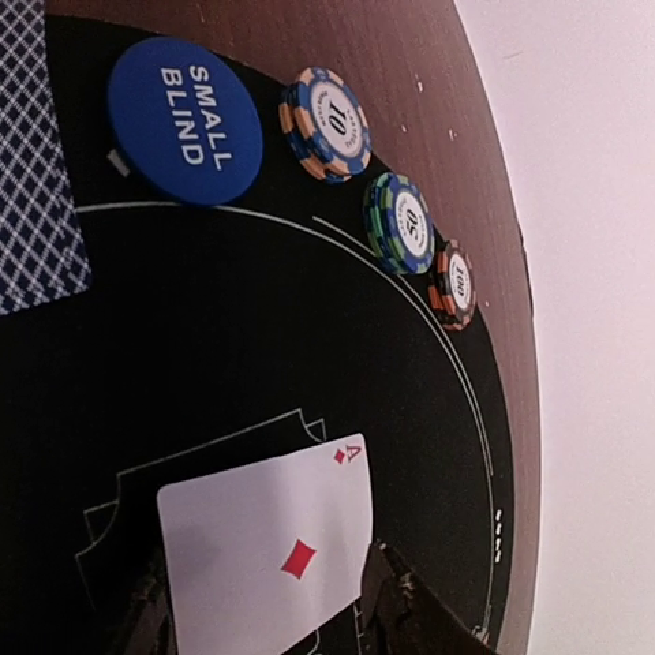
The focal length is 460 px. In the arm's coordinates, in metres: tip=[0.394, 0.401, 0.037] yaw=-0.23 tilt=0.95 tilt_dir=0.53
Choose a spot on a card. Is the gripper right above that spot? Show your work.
Card: pixel (266, 539)
Spot straight below the gripper: (219, 555)
Error right in the image ≈ 0.016 m
Error up in the image ≈ 0.002 m
Image right, in the arm's axes = (cos(yaw), sin(yaw)) = (cos(-0.23), sin(-0.23)) = (0.974, -0.228)
Image up, in the arm's axes = (-sin(yaw), cos(yaw)) = (0.228, 0.974)
Move = error right × image right + error up × image up = 0.016 × (0.974, -0.228) + 0.002 × (0.228, 0.974) = (0.016, -0.002) m
Goal = tip + move = (0.394, 0.401) + (0.016, -0.002) = (0.410, 0.399) m
Length of the move = √(0.016² + (-0.002)²) = 0.016 m
Lined up (within 0.02 m)? 0.016 < 0.02, so yes
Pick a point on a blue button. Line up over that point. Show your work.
Blue button: pixel (184, 122)
Spot straight below the gripper: (219, 555)
Error right in the image ≈ -0.017 m
Error up in the image ≈ 0.106 m
Image right, in the arm's axes = (cos(yaw), sin(yaw)) = (cos(-0.23), sin(-0.23)) = (0.974, -0.228)
Image up, in the arm's axes = (-sin(yaw), cos(yaw)) = (0.228, 0.974)
Move = error right × image right + error up × image up = -0.017 × (0.974, -0.228) + 0.106 × (0.228, 0.974) = (0.008, 0.107) m
Goal = tip + move = (0.394, 0.401) + (0.008, 0.107) = (0.402, 0.508) m
Length of the move = √(0.008² + 0.107²) = 0.107 m
Lined up before the move (within 0.02 m)? 0.107 ≥ 0.02, so no
